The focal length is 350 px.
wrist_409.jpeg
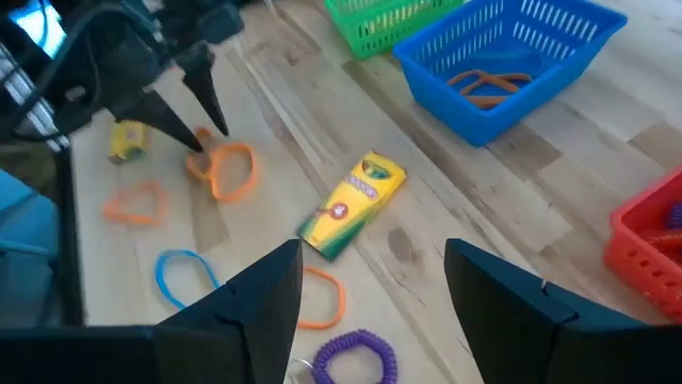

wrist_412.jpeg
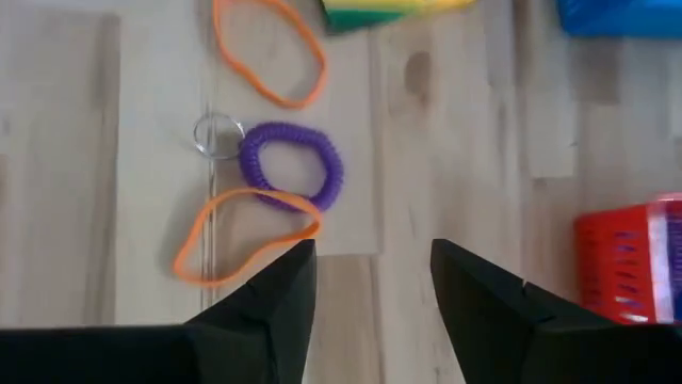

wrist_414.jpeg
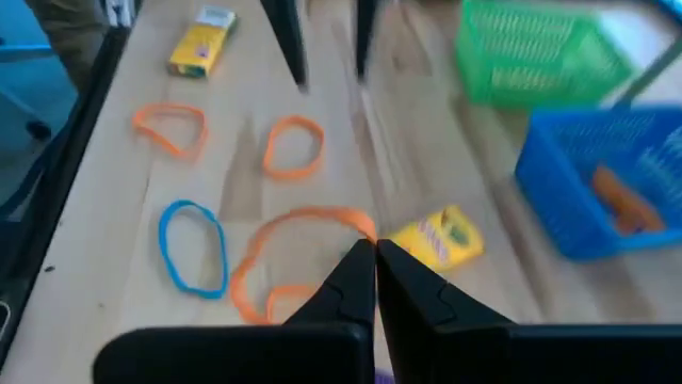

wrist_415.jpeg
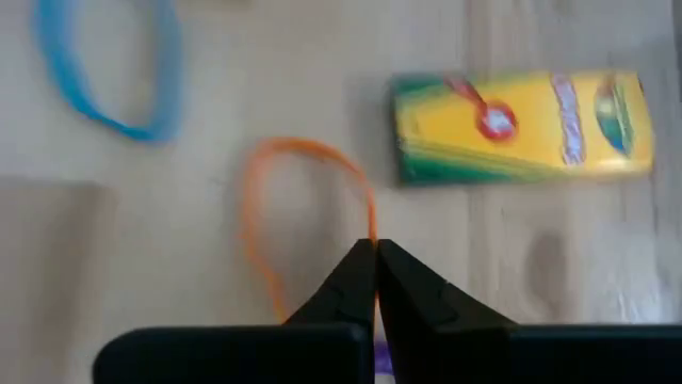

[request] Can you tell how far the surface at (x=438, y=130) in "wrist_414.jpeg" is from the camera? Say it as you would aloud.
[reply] thirty-two centimetres
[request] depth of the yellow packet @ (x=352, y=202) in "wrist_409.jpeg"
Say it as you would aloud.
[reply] twenty-eight centimetres
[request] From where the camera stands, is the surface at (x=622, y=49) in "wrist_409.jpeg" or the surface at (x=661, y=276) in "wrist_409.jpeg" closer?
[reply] the surface at (x=661, y=276) in "wrist_409.jpeg"
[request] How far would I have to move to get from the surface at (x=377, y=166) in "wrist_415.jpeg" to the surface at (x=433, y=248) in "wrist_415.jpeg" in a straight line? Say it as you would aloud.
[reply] four centimetres
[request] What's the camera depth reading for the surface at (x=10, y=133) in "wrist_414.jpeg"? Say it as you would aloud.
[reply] one hundred twenty-five centimetres
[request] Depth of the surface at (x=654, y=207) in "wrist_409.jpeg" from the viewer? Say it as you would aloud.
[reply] twenty-one centimetres
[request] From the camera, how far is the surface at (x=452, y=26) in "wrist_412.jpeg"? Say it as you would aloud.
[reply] twenty-one centimetres
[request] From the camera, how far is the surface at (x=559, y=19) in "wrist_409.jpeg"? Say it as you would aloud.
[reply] thirty-one centimetres
